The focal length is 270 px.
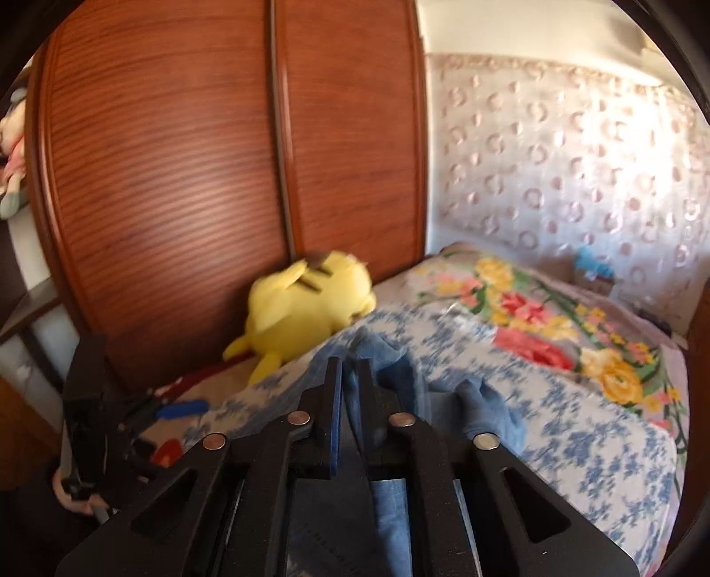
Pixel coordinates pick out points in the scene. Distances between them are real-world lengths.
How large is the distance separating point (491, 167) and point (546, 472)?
2002 millimetres

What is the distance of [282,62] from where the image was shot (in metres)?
0.563

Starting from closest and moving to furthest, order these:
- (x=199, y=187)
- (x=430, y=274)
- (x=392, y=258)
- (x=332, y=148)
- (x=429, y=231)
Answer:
(x=199, y=187) < (x=332, y=148) < (x=430, y=274) < (x=392, y=258) < (x=429, y=231)

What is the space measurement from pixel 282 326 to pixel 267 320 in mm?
43

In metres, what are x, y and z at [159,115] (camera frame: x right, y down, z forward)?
(-0.470, -0.447, 0.449)

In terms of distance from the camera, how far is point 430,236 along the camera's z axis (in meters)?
2.339

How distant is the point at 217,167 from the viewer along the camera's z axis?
0.624 meters

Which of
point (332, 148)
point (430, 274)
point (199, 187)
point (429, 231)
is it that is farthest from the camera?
point (429, 231)

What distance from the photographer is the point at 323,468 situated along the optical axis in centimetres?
7.2

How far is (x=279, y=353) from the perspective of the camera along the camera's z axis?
2.232 ft

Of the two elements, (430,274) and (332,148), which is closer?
(332,148)

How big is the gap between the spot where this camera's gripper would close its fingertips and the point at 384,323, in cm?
37.1

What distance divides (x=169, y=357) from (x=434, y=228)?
2189mm

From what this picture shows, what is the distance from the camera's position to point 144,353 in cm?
63.9

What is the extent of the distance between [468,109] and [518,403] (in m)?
2.061

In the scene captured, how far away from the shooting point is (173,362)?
71.7 centimetres

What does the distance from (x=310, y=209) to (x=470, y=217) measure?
160.0 centimetres

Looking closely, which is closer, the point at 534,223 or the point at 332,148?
the point at 332,148

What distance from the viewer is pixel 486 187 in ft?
5.741

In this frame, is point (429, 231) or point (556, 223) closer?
point (556, 223)

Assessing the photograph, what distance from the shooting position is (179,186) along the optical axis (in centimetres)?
57.2

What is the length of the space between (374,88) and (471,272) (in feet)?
2.883

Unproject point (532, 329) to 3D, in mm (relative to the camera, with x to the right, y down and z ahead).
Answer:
(668, 128, 821)

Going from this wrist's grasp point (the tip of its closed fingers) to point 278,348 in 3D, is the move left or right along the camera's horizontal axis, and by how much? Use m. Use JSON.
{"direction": "left", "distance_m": 0.179}

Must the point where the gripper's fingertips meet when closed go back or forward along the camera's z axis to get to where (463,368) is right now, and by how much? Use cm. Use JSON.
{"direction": "forward", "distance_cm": 25.4}

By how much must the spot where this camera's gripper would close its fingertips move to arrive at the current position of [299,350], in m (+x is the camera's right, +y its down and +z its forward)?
(-0.125, 0.110, 0.562)

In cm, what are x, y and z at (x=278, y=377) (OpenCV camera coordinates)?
(-10.6, 12.7, 39.7)
